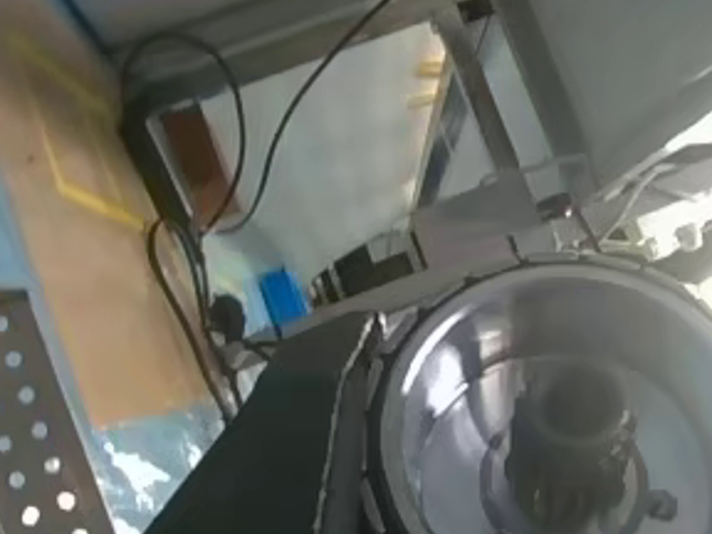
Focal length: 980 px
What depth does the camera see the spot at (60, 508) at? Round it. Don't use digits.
Thirty-eight centimetres.
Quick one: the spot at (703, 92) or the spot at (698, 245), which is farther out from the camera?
The spot at (698, 245).
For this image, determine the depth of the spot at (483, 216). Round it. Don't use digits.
One hundred one centimetres.
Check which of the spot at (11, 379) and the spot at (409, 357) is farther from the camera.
The spot at (11, 379).
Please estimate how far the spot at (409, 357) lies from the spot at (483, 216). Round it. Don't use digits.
Ninety-four centimetres.
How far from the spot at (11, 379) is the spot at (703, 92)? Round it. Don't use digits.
Forty centimetres.
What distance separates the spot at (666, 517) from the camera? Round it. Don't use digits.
Seven centimetres.
